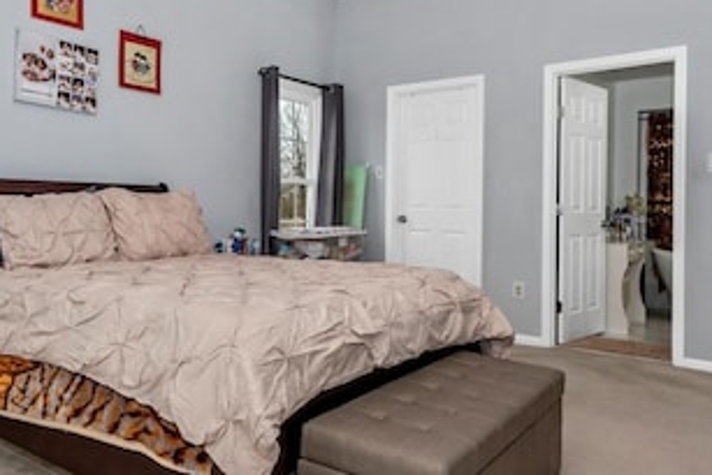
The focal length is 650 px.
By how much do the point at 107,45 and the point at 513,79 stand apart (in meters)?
2.92

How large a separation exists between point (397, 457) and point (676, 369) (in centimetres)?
328

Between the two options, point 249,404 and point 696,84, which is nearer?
point 249,404

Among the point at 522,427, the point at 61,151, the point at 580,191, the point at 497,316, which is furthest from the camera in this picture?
the point at 580,191

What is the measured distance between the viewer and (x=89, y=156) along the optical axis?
393 centimetres

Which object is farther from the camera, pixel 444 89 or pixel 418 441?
pixel 444 89

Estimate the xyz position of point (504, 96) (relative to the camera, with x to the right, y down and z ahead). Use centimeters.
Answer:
(109, -107, 503)

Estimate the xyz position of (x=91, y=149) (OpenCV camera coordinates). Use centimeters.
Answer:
(-167, -56, 394)

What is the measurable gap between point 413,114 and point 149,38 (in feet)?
7.55

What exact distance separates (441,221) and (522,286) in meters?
0.83

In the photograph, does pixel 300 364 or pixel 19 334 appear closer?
pixel 300 364

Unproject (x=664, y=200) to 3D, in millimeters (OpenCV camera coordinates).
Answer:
(3131, -399, 7095)

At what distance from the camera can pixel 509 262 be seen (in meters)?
5.06

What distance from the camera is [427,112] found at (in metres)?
5.45

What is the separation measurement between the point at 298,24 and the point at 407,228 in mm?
1959

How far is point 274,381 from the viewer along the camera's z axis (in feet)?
5.58

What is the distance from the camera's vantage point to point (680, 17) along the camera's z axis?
14.2ft

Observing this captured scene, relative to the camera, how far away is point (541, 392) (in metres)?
2.26

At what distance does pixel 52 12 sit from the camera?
3.65 meters

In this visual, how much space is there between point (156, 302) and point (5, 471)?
3.70ft

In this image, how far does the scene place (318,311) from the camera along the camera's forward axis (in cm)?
195

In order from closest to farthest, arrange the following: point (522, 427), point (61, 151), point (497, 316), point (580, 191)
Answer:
1. point (522, 427)
2. point (497, 316)
3. point (61, 151)
4. point (580, 191)

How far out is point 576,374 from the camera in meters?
4.18
